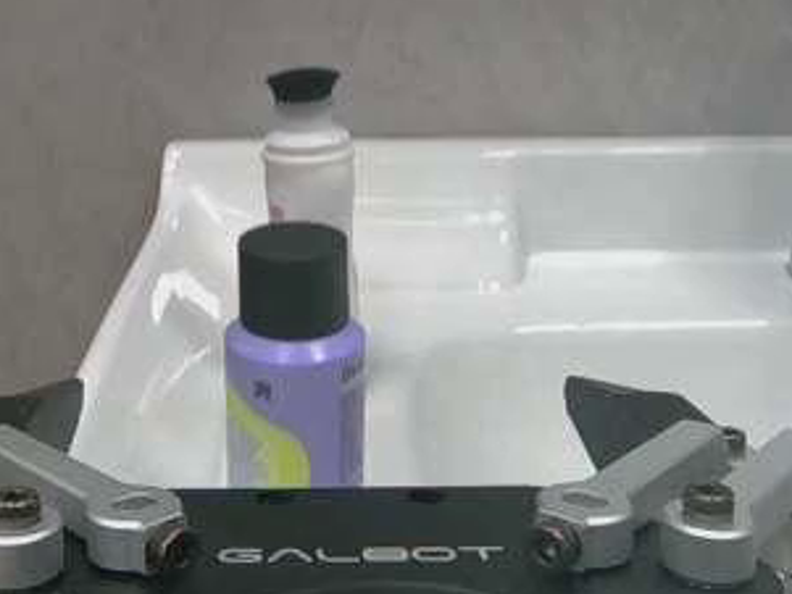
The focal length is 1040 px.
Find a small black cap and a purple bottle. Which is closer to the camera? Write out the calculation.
Small black cap: pixel (296, 82), depth: about 43.8 cm
Purple bottle: pixel (296, 342), depth: about 30.6 cm
Comparison: 30.6 < 43.8
Answer: purple bottle
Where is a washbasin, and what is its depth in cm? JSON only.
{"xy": [527, 264], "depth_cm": 63.1}
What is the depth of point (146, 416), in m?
0.452
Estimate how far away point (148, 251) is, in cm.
54.8
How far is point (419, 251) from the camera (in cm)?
61.0
